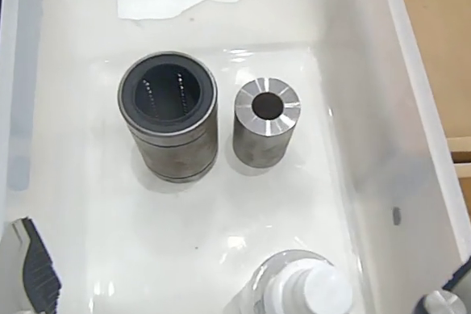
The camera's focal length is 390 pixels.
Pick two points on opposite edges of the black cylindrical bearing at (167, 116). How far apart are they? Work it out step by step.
True span: about 4.6 cm
Opposite edges: (124, 117), (215, 116)
Apparent span = sqrt((215 - 124)^2 + (117 - 116)^2) = 91 px
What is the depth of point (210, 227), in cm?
25.1
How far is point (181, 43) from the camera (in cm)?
28.1
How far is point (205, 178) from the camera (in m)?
0.261
